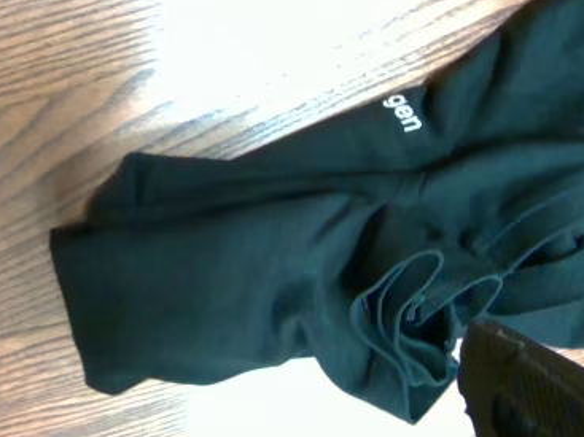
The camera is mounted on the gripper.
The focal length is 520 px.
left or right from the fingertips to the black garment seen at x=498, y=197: Right
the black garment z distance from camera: 28.4 cm
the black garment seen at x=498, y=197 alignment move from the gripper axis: 15.6 cm right; 7.4 cm down
